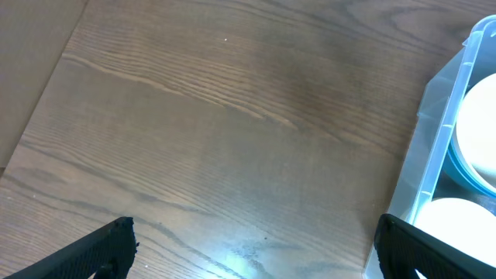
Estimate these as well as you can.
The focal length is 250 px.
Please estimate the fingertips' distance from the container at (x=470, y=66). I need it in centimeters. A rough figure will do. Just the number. 32
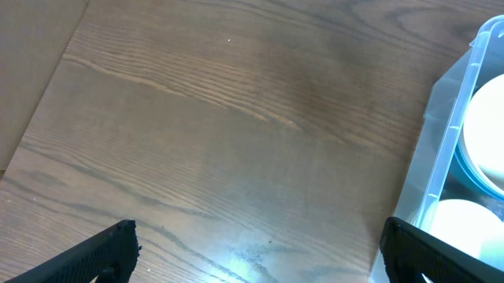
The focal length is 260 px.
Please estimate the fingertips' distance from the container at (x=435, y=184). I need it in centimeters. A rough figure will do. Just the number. 26
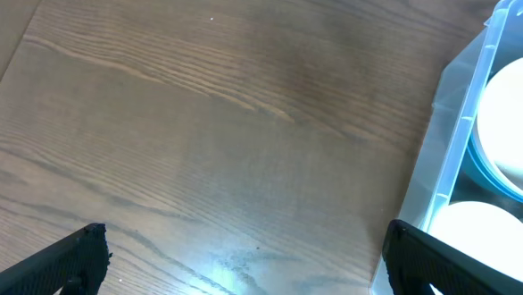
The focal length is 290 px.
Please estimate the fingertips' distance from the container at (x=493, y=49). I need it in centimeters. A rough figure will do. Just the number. 33
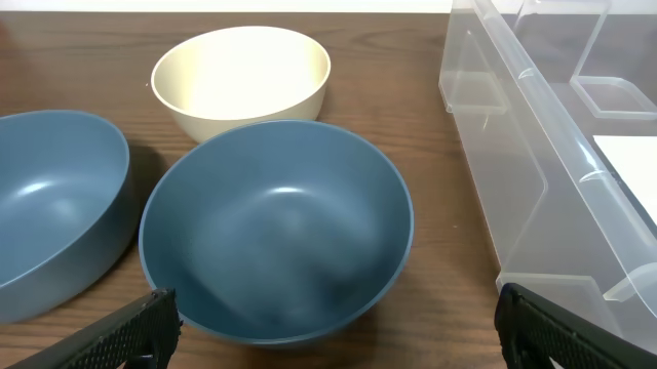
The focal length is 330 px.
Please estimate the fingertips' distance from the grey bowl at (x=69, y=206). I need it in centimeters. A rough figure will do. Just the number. 29
